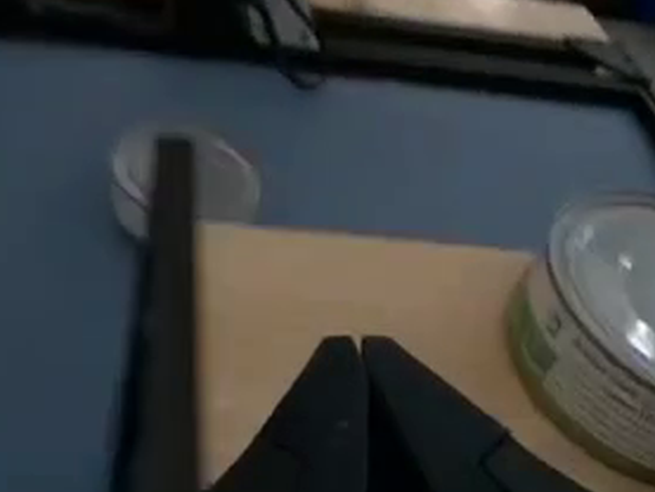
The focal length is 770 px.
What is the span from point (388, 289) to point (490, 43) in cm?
47.8

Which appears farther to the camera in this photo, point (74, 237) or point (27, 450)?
point (74, 237)

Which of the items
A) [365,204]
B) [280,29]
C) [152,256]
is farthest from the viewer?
[280,29]

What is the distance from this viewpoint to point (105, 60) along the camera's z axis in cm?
53.1

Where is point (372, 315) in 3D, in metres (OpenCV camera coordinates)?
(0.012, 0.020, 0.224)

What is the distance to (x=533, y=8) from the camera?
73.9 centimetres

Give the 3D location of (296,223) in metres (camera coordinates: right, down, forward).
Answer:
(-0.019, -0.013, 0.460)

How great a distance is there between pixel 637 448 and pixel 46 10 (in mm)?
482

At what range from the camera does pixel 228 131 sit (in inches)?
19.95

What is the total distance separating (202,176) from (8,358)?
14.0cm

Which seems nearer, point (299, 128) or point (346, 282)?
point (346, 282)

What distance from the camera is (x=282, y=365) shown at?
0.20 meters

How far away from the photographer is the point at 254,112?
1.735 feet

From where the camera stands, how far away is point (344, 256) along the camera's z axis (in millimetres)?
239

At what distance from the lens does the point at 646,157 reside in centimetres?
61.0

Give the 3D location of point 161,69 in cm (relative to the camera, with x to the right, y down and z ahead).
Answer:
(-11.8, -12.5, 54.0)

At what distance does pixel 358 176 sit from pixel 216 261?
0.29 meters

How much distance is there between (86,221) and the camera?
1.382ft

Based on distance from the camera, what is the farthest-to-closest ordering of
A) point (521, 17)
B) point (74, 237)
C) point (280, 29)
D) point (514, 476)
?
1. point (521, 17)
2. point (280, 29)
3. point (74, 237)
4. point (514, 476)

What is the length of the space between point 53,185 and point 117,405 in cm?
15.2

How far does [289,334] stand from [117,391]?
0.561ft

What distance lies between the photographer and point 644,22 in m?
2.81

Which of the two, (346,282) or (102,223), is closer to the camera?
(346,282)
